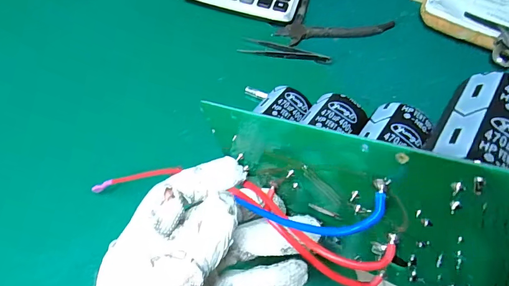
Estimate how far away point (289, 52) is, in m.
0.431
